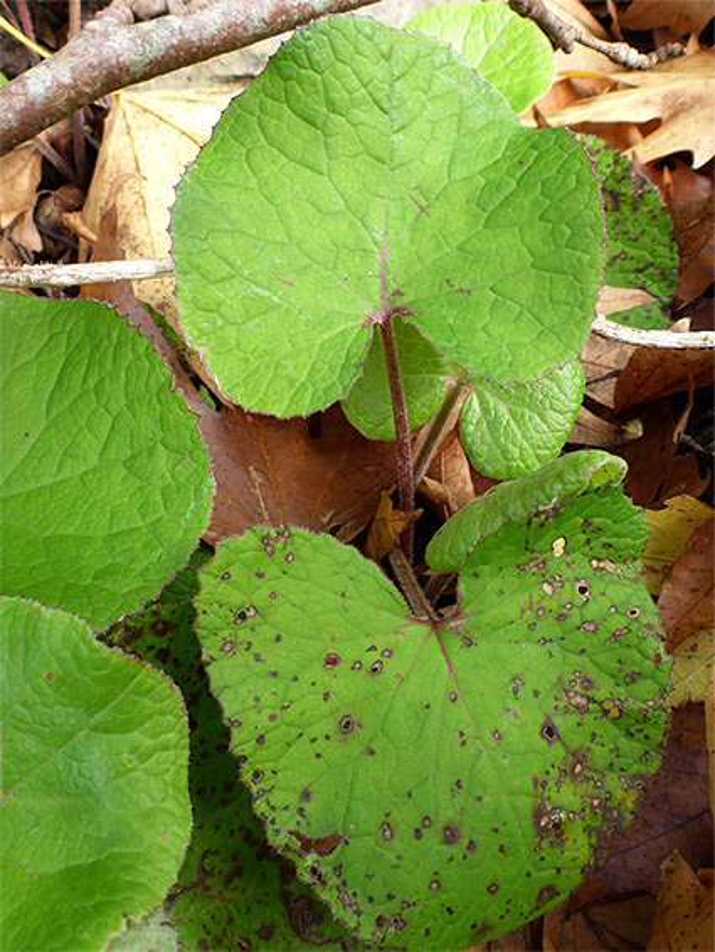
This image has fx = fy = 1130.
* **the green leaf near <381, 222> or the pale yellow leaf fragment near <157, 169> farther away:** The pale yellow leaf fragment
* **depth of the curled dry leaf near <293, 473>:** 0.380 m
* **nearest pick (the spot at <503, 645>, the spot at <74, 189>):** The spot at <503, 645>
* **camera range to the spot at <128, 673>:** 0.287 m
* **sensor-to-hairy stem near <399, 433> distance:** 0.338 m
